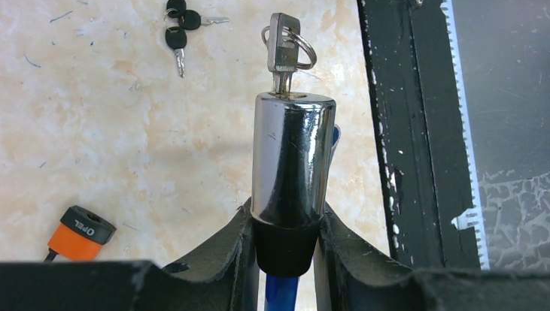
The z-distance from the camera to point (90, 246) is 30.9 centimetres.
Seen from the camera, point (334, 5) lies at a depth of 39.8 centimetres.
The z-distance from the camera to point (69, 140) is 33.3 centimetres.
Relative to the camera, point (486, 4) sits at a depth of 43.5 centimetres.
